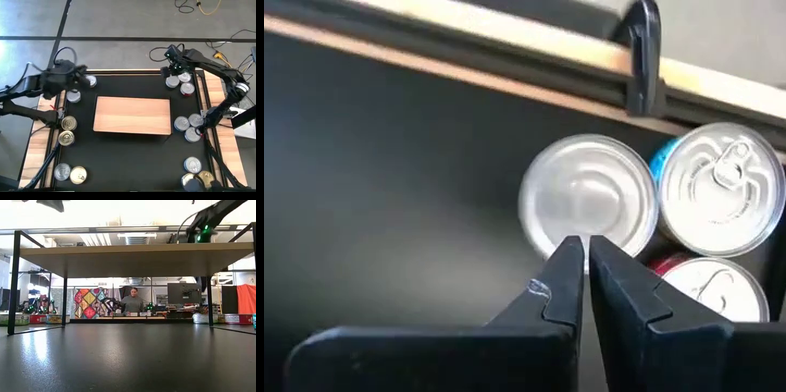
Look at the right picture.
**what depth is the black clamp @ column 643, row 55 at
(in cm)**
Approximately 21.9 cm.

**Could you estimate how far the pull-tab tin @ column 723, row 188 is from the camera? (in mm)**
The camera is 218 mm from the pull-tab tin @ column 723, row 188.

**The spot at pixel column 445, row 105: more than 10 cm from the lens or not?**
Yes.

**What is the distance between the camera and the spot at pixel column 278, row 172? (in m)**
Depth: 0.256 m.

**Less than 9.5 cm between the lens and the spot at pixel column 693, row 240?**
No.

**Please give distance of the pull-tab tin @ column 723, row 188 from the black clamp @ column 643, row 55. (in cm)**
Around 10.1 cm, point to point.

